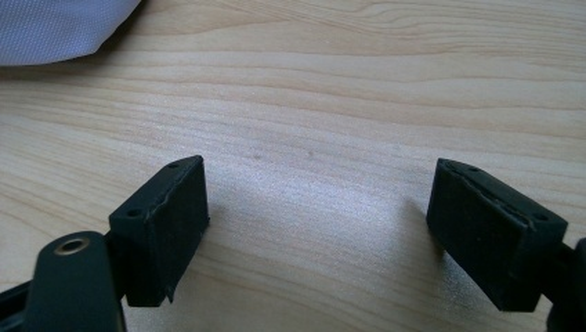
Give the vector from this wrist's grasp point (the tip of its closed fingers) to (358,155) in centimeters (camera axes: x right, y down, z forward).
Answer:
(1.6, -1.2, 0.1)

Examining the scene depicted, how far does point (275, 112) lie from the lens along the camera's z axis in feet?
0.403

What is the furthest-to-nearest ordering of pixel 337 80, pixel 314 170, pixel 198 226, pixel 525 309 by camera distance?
pixel 337 80
pixel 314 170
pixel 198 226
pixel 525 309

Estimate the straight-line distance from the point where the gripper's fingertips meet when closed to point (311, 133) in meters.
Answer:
0.022

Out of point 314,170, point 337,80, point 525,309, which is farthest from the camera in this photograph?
point 337,80

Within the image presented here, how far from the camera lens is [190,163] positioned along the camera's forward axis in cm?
7.8

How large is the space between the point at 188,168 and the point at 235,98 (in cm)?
5.8

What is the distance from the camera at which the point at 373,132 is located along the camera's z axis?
0.118 metres

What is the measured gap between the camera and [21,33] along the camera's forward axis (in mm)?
107

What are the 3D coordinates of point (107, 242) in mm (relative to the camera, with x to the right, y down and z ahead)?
(-36, 15, 57)

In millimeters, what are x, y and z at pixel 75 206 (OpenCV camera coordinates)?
(-75, 14, 103)

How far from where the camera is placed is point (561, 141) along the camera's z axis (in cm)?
11.6

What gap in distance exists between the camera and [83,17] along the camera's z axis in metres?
0.117

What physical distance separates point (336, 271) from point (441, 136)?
67 mm

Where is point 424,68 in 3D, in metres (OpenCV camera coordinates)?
(0.060, -0.044, 0.134)

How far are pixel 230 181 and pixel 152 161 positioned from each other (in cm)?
3.1

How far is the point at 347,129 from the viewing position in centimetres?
11.9

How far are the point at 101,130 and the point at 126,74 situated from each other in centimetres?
3.0

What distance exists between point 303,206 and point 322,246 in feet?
0.049

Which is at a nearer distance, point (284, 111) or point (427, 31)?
point (284, 111)

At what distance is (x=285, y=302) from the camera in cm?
9.0

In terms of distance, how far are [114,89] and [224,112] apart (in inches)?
2.00

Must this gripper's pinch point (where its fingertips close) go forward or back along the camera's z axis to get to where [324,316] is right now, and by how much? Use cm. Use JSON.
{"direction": "back", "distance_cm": 2.4}

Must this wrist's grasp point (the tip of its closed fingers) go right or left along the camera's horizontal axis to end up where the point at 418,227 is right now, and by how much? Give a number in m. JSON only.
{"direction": "right", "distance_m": 0.033}

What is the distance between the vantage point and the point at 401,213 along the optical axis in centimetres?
10.3

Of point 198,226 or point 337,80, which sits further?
point 337,80

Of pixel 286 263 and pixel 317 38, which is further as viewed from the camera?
pixel 317 38
